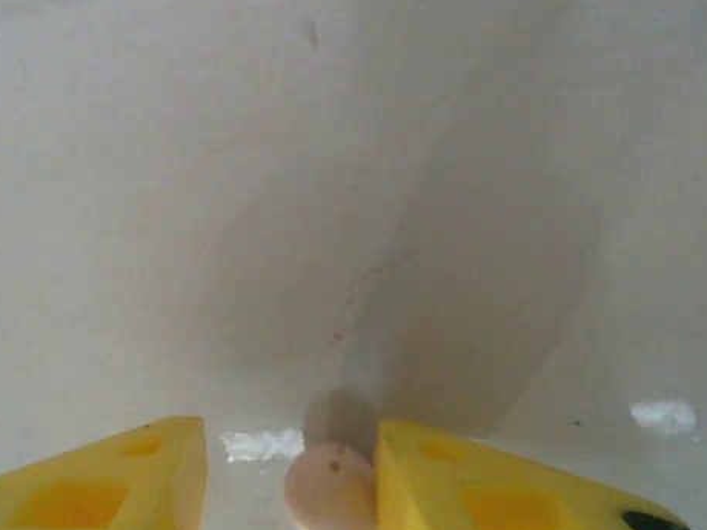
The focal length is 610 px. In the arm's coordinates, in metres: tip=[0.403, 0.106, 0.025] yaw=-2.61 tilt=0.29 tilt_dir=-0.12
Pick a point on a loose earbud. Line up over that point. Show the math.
Loose earbud: pixel (334, 504)
Going straight down, the gripper lands at: (302, 411)
Error right in the image ≈ 0.008 m
Error up in the image ≈ -0.007 m
Image right, in the arm's axes = (cos(yaw), sin(yaw)) = (cos(-2.61), sin(-2.61)) = (-0.862, -0.507)
Image up, in the arm's axes = (-sin(yaw), cos(yaw)) = (0.507, -0.862)
Move = error right · image right + error up · image up = 0.008 · (-0.862, -0.507) + (-0.007) · (0.507, -0.862) = (-0.010, 0.002) m
New position = tip + move = (0.403, 0.106) + (-0.010, 0.002) = (0.393, 0.108) m
Distance to move = √((-0.010)² + 0.002²) = 0.010 m
Lined up before the move (within 0.02 m)? 0.010 < 0.02, so yes
